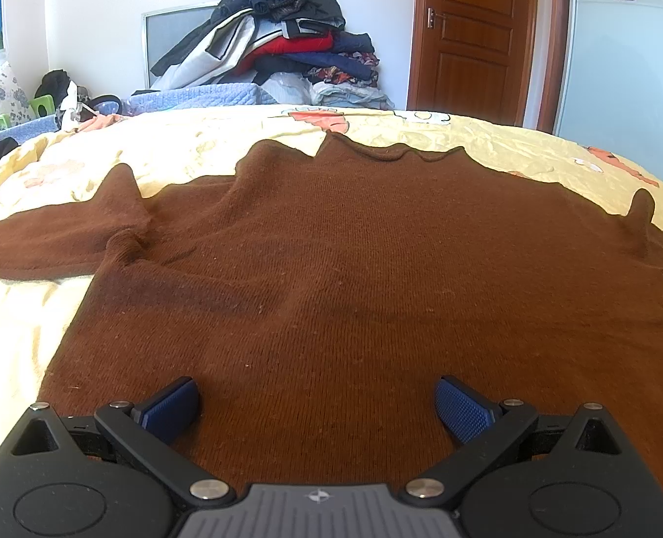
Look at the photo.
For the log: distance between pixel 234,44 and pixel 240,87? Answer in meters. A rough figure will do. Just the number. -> 0.96
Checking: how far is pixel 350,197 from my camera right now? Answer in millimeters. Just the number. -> 289
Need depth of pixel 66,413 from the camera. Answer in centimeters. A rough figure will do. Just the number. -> 11
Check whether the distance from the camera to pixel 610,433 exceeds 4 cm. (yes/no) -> Yes
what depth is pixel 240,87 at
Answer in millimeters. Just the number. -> 839
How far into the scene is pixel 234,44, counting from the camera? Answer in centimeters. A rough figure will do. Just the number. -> 151
